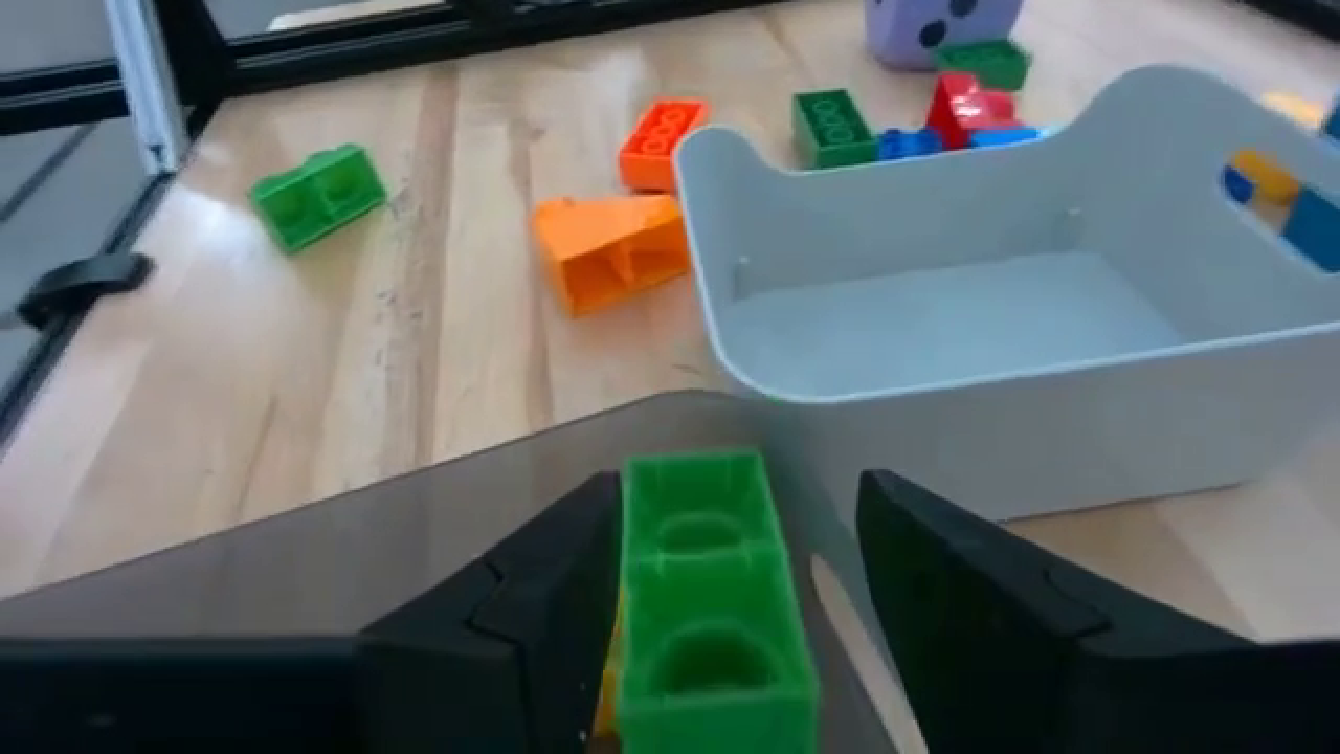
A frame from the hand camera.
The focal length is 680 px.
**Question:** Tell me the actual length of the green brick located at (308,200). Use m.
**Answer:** About 0.063 metres, I think.

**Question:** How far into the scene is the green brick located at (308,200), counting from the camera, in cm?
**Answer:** 35.8 centimetres, roughly.

